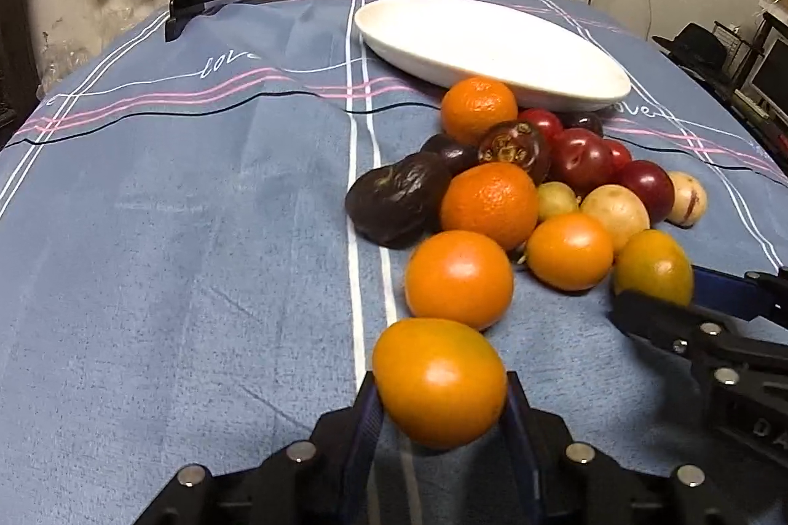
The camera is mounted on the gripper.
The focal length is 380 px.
From the camera's viewpoint, should the dark fruit seen at (646, 178) be moved right or left to close the sideways gap to the orange seen at (441, 381)? -> left
Which direction of camera yaw, left or right, would bring the dark fruit seen at (646, 178) closer to the middle of the image? -> right
